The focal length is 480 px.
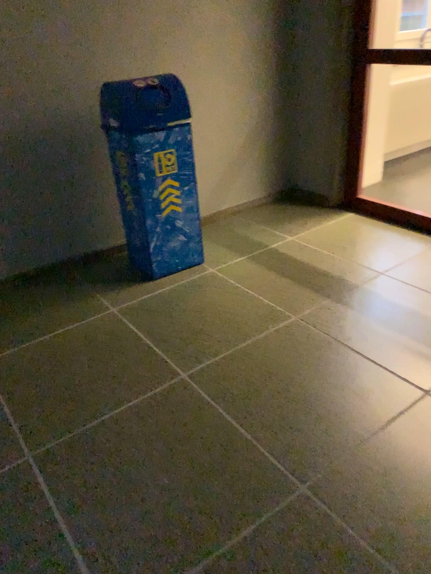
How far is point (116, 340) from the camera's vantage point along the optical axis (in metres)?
2.34

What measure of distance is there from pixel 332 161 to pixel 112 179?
5.53 feet

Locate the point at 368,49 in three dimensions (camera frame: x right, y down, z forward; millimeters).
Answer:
(1012, -1526, 3135)

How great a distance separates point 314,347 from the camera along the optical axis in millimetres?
2178

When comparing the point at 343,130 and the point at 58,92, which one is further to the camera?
the point at 343,130

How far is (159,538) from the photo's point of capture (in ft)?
4.68

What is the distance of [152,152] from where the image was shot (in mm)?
2559

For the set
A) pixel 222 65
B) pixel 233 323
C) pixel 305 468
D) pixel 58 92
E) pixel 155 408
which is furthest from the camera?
pixel 222 65

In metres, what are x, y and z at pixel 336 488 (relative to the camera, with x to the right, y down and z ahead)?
(0.39, 0.67, 1.52)

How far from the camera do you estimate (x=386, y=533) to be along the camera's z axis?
4.53 ft

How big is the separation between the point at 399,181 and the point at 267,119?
4.31ft

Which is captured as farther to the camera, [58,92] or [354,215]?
[354,215]

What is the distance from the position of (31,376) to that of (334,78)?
2.76 meters

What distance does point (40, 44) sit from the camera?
255cm

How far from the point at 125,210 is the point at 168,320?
31.4 inches

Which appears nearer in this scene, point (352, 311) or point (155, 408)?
point (155, 408)

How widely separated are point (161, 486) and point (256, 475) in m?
0.32

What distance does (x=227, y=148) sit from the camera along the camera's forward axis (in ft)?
11.5

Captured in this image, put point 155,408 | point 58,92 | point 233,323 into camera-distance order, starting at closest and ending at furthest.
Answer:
point 155,408 → point 233,323 → point 58,92

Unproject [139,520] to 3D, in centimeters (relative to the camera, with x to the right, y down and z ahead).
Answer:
(-23, 75, 148)

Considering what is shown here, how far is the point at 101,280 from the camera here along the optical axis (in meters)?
2.91

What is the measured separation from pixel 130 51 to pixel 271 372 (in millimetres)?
2070

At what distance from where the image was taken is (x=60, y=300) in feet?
8.91
